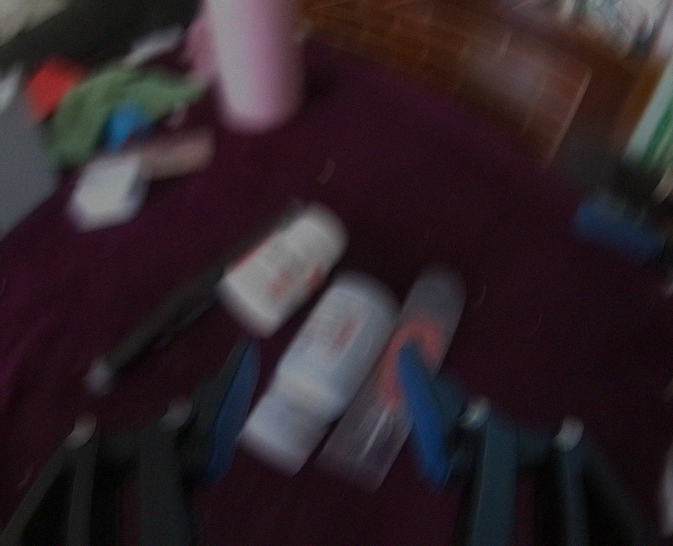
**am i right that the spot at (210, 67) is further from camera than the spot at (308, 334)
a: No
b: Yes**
b: Yes

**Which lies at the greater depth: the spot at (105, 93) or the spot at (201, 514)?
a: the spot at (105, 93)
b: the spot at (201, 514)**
a: the spot at (105, 93)

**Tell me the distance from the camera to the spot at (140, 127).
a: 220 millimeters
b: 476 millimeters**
a: 220 millimeters

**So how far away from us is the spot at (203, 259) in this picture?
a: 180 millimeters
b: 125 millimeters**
a: 180 millimeters

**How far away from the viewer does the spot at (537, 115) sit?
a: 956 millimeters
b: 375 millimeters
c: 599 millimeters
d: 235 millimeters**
c: 599 millimeters

